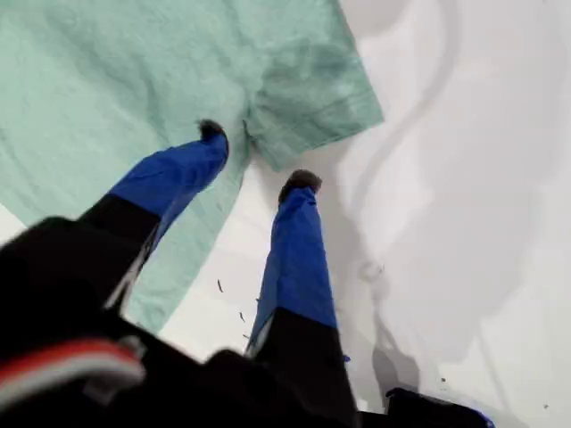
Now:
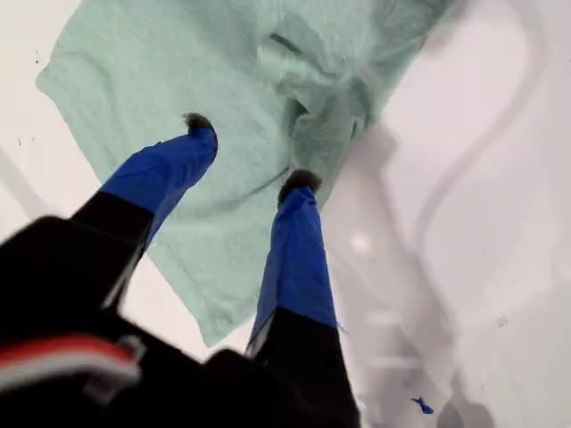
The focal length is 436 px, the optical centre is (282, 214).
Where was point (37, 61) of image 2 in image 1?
out of view
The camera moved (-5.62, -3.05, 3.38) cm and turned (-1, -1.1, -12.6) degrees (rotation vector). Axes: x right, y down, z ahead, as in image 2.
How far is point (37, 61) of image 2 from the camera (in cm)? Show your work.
In image 1: out of view, so can't triangulate
Estimated depth ≈ 38.1 cm
